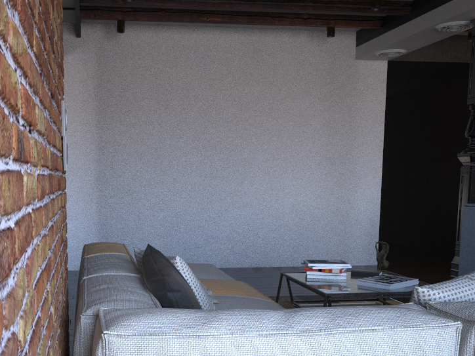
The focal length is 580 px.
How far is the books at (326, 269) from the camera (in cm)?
380.7
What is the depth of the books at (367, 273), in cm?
388.4
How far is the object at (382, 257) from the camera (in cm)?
394.6
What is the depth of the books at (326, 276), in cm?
383.5
